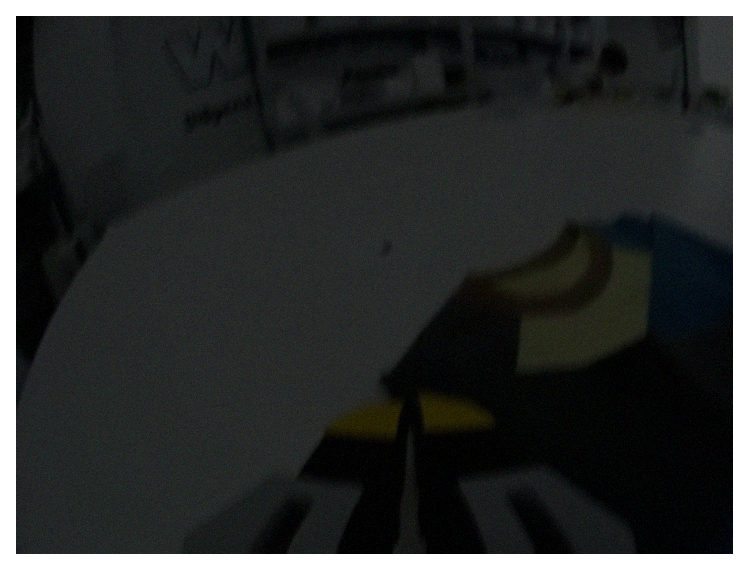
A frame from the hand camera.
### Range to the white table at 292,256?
11.4in

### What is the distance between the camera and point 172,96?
62.6in

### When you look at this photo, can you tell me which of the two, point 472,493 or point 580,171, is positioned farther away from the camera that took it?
point 580,171

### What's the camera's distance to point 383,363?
6.9in

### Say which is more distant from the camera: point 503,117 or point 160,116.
point 160,116

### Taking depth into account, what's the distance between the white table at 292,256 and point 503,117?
27.8in

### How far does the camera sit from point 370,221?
12.5in

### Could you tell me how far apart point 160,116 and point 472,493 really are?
98.6in

